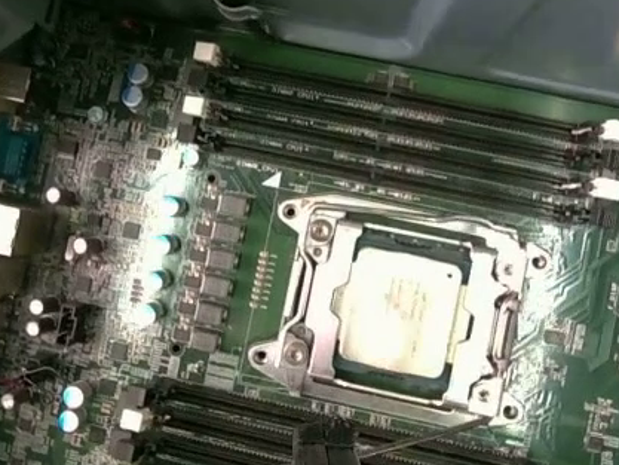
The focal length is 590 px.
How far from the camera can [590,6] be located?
153 mm

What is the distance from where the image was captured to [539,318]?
0.224 meters

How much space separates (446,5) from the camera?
169mm

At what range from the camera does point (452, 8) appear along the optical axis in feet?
0.557

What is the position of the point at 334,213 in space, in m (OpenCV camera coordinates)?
(0.009, -0.007, 0.223)

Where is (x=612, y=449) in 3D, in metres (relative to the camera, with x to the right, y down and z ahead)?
(0.111, 0.079, 0.224)

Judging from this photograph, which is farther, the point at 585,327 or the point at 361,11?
the point at 585,327

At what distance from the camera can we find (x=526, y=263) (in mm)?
220

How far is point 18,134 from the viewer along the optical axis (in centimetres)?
21.9

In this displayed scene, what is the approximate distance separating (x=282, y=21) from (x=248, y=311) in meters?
0.110

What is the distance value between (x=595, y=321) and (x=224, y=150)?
15.2 centimetres

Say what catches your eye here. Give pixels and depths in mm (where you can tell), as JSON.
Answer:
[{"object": "thin wire lever", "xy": [429, 437]}, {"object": "flat silver-grey cpu", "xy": [403, 314], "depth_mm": 217}, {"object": "thin silvery cpu cover", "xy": [313, 283], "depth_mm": 219}]

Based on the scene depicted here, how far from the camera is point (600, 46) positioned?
17.8 centimetres

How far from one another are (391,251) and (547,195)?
62mm

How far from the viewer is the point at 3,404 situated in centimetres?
21.5

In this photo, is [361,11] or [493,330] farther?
[493,330]

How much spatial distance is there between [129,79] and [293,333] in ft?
0.373
